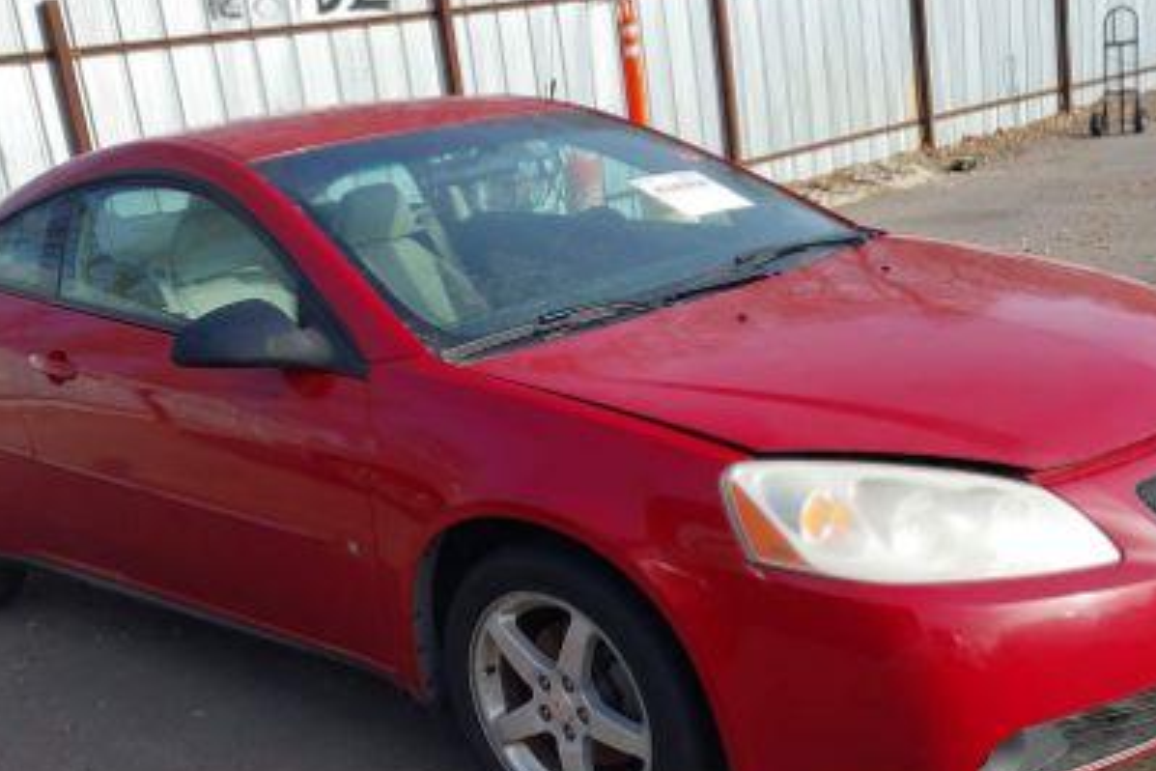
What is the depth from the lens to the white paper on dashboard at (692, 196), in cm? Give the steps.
Opposite edges: (643, 197), (749, 198)
Real span across the view ~ 29.0 cm
Span in pixels = sqrt((749 - 643)**2 + (198 - 197)**2) = 106 px
Focal length ~ 1570 px
Distance from the camera = focal length * real span / span in pixels = 1570 * 29.0 / 106 = 429.5 cm
